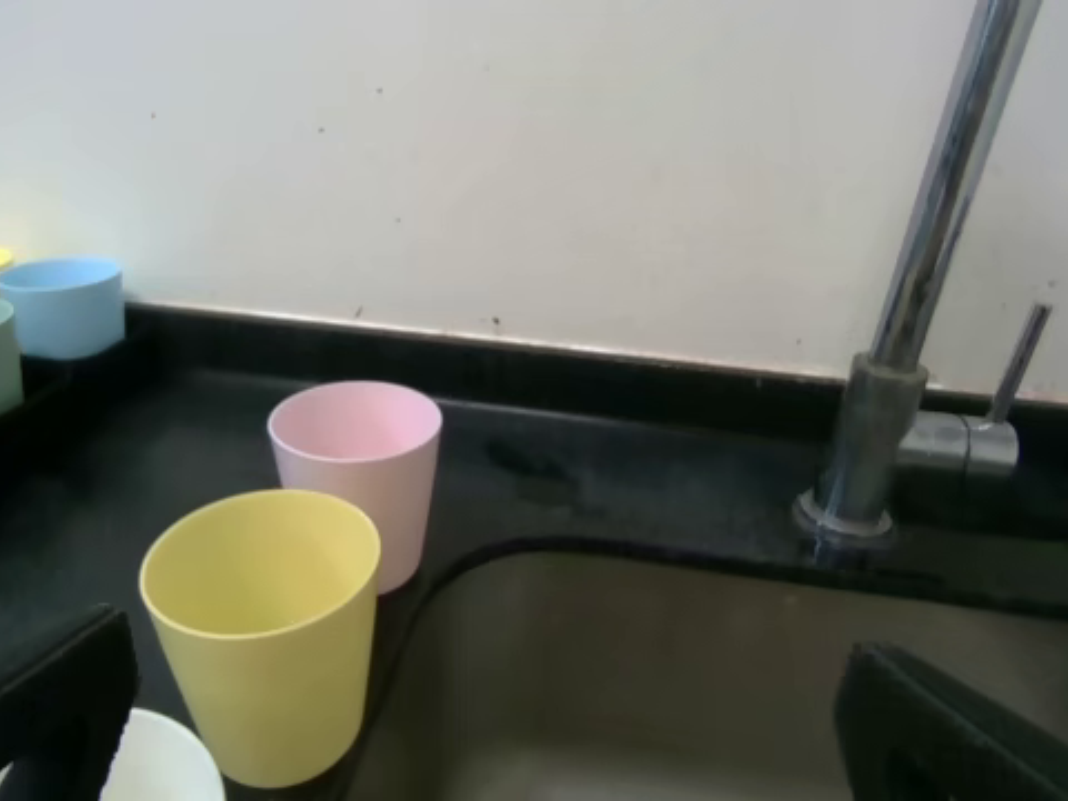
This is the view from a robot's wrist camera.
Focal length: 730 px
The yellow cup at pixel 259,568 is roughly 6.5 centimeters across.
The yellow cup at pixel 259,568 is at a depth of 27.5 centimeters.
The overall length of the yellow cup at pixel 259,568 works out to 10.1 centimeters.
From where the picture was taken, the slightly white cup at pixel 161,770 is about 25.3 centimeters away.
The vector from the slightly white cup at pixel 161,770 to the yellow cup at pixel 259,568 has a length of 7.5 centimeters.
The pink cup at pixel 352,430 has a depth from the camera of 35.7 centimeters.
